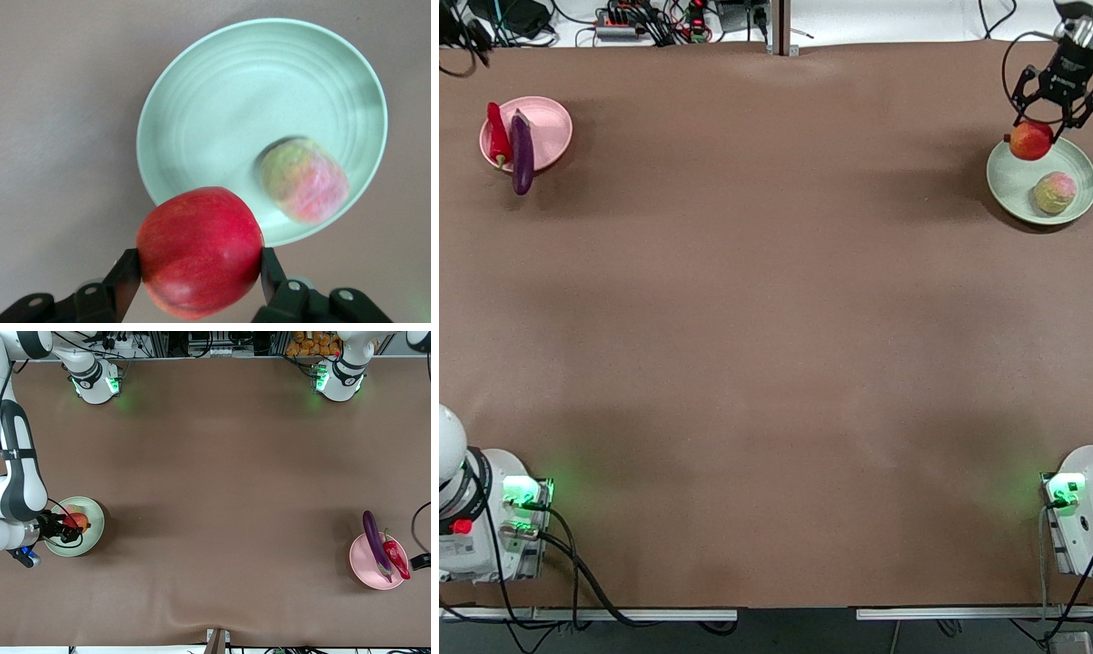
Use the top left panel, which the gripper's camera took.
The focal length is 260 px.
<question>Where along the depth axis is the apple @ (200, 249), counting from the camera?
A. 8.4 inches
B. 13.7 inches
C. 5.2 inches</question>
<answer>C</answer>
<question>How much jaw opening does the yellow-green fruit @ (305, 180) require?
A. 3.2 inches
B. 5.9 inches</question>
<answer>A</answer>
